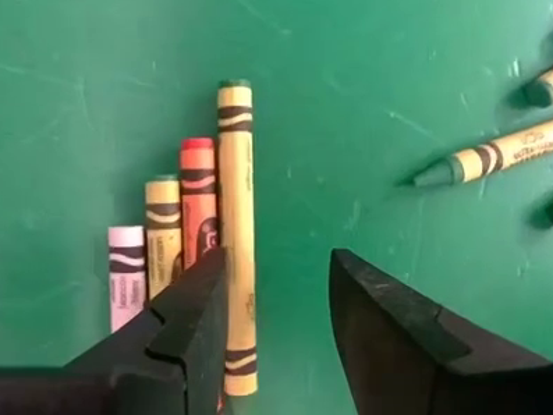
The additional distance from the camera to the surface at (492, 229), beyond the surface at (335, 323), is 33 mm.
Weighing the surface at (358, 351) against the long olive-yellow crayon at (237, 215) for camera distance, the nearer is the surface at (358, 351).
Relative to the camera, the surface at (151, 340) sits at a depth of 63 mm.
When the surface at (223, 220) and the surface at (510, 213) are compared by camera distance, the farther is the surface at (510, 213).
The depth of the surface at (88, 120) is 111 mm.
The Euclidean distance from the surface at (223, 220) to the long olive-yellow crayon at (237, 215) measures 4 mm.
